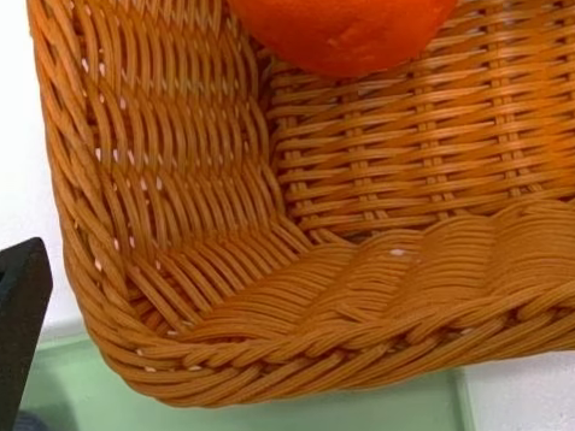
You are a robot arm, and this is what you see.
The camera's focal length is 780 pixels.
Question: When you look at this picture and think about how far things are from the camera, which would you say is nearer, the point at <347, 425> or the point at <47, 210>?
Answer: The point at <347, 425>.

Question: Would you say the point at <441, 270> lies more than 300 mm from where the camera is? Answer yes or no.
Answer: No.

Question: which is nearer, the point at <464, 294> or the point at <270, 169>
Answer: The point at <464, 294>.

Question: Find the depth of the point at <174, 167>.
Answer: 235 mm.

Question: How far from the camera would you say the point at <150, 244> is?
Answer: 215 mm.

